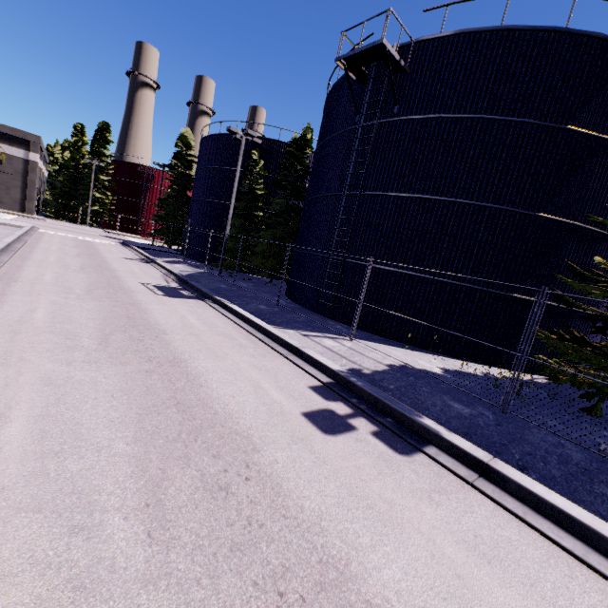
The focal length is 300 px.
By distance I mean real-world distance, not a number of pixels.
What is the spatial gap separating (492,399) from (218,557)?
26.6 feet

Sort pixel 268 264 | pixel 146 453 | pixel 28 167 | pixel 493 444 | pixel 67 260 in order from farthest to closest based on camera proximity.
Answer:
1. pixel 28 167
2. pixel 268 264
3. pixel 67 260
4. pixel 493 444
5. pixel 146 453

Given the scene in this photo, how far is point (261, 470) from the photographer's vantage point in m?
3.88

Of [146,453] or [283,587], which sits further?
[146,453]

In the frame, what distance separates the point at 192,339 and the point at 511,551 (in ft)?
24.0

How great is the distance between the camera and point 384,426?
5.70 meters

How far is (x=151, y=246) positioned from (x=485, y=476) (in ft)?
123

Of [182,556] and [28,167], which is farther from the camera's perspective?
[28,167]

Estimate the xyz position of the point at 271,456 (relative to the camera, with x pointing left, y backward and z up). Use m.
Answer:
(0.45, -4.18, -2.10)

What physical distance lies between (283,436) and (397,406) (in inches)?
101

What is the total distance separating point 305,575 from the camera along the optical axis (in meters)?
2.72

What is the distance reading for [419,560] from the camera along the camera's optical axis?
3.12 metres

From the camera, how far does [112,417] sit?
426 centimetres

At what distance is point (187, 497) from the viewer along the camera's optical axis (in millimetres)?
3246

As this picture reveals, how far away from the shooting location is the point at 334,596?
2600 mm

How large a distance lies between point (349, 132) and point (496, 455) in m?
14.5

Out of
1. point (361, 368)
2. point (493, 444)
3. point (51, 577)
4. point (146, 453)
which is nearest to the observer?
point (51, 577)

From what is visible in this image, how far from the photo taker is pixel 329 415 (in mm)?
5664

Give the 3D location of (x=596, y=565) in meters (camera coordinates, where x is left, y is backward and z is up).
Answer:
(-3.32, -3.46, -2.97)

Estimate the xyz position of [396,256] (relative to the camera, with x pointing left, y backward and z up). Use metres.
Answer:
(-3.94, -12.93, 2.04)

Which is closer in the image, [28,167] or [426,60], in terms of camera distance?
[426,60]

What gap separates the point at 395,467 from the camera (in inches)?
179

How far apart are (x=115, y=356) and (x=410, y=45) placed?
15.8m
